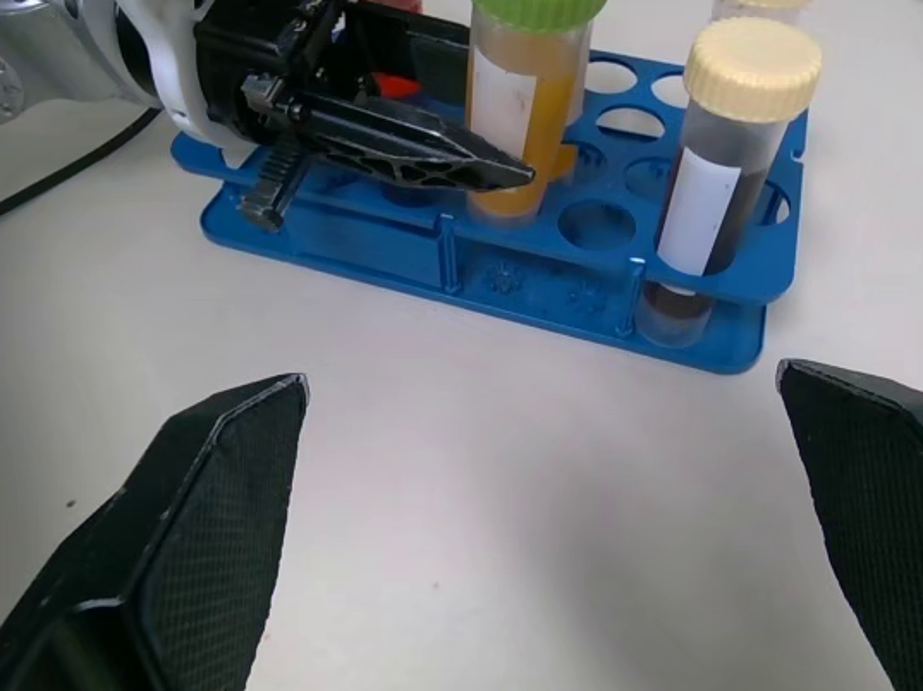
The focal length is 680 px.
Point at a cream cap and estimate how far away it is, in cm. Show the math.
Position in the image: (753, 67)
Edges: (691, 49), (813, 90)
Size in pixels = √((813 − 691)² + (90 − 49)²) = 129 px
Physical size ≈ 3.4 cm
Distance = focal length × physical size ÷ size in pixels = 680 × 3.4 ÷ 129 = 17.9 cm
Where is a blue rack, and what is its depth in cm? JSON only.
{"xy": [447, 253], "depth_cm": 25.3}
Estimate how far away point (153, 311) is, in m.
0.279
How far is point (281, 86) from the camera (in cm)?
19.4
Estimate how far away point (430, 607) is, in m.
0.207
